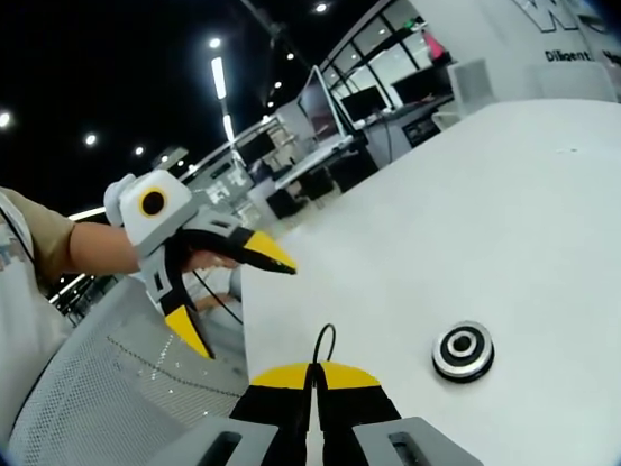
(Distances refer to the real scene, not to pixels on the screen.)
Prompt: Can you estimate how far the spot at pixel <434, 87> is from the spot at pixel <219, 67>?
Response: About 2.46 m

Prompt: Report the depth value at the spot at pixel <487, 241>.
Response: About 0.20 m

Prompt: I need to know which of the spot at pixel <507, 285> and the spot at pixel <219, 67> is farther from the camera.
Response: The spot at pixel <219, 67>

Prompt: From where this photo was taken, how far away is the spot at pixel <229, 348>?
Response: About 0.28 m

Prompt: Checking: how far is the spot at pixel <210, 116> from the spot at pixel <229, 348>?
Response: About 4.27 m

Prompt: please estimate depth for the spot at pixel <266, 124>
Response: About 4.34 m

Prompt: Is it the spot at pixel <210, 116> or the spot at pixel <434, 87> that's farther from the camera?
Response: The spot at pixel <210, 116>

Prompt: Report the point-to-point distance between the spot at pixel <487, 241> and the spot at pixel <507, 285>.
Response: About 0.07 m

